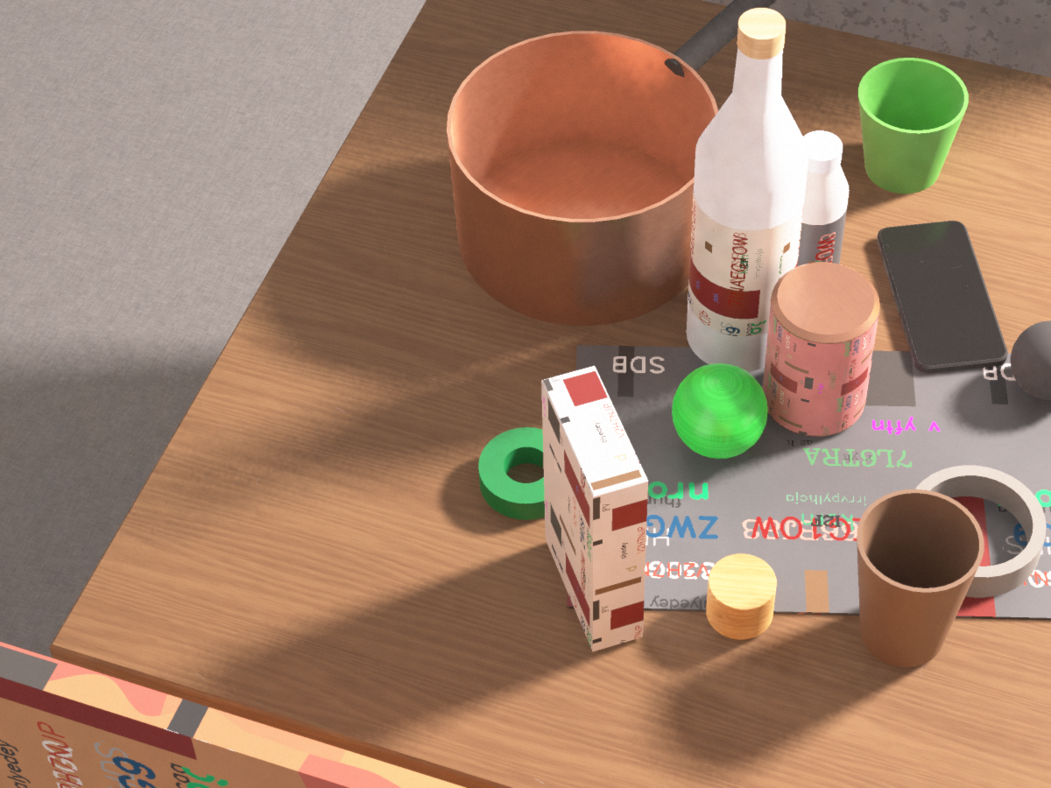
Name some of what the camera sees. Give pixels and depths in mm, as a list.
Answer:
- can (820, 348): 1527 mm
- box (594, 507): 1371 mm

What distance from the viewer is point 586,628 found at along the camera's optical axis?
149.5 cm

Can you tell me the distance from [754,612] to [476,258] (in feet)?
1.215

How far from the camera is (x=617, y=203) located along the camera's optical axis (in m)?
1.754

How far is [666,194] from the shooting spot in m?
1.758

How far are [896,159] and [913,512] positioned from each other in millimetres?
372

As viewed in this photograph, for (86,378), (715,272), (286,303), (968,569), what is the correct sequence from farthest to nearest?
(86,378) → (286,303) → (715,272) → (968,569)

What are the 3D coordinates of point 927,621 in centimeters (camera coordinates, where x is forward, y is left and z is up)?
(142.8, -25.4, -14.4)

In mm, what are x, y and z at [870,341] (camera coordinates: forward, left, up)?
(1544, -235, 36)

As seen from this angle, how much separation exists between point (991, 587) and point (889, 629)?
0.102 meters

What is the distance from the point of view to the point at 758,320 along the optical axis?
1602mm

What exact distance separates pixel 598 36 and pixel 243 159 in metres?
1.159

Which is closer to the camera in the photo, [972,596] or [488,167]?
[972,596]

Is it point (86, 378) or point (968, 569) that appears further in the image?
point (86, 378)

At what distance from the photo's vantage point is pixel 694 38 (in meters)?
1.702

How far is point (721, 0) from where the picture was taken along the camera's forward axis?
2080mm

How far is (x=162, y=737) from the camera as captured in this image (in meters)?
1.210

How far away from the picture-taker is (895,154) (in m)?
1.719
